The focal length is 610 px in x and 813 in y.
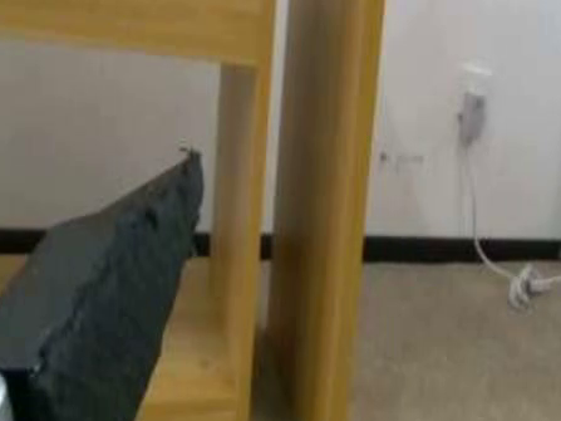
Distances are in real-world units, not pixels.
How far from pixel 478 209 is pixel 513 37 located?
0.34m

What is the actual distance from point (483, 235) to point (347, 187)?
971 mm

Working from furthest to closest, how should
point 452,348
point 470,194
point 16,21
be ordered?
point 470,194
point 452,348
point 16,21

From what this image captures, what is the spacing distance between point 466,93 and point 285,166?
0.66 m

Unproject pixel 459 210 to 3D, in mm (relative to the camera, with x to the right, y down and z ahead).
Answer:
(462, 0, 1523)

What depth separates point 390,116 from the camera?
4.720ft

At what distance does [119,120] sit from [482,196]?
87.9 cm

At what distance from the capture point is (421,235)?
1519mm

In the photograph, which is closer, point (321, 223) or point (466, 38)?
point (321, 223)

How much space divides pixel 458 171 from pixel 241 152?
2.887 feet

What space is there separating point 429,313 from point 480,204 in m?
0.37

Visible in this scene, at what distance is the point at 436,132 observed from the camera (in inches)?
57.81

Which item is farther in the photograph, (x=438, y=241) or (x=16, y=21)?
(x=438, y=241)

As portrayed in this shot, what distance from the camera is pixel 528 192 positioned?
1.55 metres

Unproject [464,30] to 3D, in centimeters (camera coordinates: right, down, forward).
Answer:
(44.8, -33.0, 142.5)

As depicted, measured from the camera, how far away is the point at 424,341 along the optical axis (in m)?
1.17

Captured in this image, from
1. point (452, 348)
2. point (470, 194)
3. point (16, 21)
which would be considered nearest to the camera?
point (16, 21)

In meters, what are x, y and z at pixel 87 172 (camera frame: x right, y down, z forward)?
(-0.388, -0.060, 1.337)

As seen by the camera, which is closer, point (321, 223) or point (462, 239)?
point (321, 223)

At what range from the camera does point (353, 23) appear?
682 millimetres

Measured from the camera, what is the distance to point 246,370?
2.547ft

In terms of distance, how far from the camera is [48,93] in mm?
1290

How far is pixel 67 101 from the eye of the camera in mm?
1300
